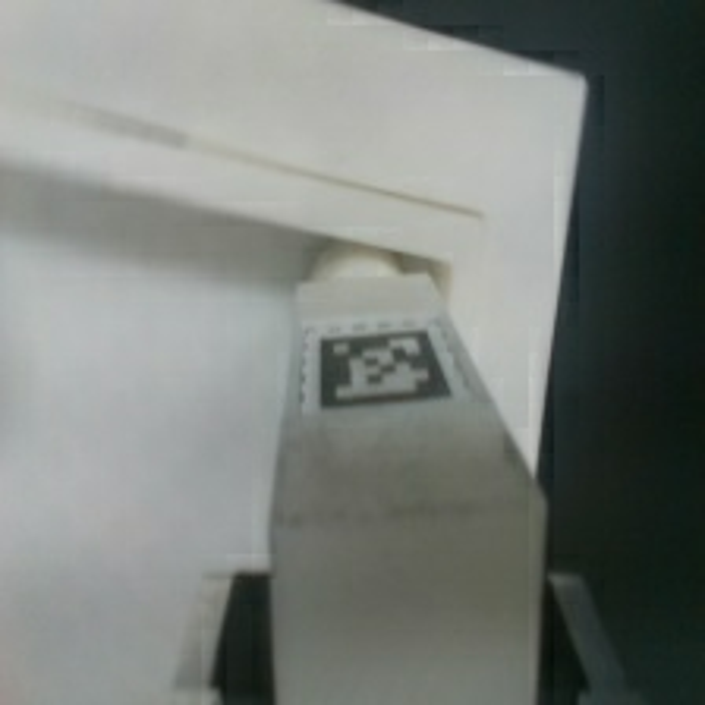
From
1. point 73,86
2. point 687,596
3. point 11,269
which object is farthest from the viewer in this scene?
point 687,596

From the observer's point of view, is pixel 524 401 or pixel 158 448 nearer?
pixel 524 401

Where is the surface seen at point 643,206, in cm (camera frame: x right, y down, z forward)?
(8.4, -2.3, 14.7)

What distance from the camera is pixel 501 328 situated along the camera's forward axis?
120 millimetres

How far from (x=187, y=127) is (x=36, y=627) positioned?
0.105 metres

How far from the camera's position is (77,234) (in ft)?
0.441

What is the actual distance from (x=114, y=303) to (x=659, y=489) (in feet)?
0.560

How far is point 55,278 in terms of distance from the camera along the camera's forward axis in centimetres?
13.6

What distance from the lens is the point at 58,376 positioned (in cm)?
14.0

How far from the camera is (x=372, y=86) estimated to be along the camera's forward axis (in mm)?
109

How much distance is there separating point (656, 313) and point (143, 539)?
0.160 meters

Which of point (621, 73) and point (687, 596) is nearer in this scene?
point (621, 73)

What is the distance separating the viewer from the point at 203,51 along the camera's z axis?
10.6 cm

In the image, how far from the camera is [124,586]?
0.151 m

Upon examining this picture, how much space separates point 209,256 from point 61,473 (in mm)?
57

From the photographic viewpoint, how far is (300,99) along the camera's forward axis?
10.9 centimetres

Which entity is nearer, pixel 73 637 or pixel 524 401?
pixel 524 401

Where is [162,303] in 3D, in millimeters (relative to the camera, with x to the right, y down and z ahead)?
(-55, -7, 139)

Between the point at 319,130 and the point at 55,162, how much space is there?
2.24 inches

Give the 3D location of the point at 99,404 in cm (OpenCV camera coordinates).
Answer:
(-7.4, 0.9, 14.2)

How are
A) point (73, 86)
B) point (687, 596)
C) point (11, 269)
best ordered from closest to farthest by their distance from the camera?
point (73, 86), point (11, 269), point (687, 596)

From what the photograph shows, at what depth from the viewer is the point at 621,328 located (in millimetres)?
153

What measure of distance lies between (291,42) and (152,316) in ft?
0.206
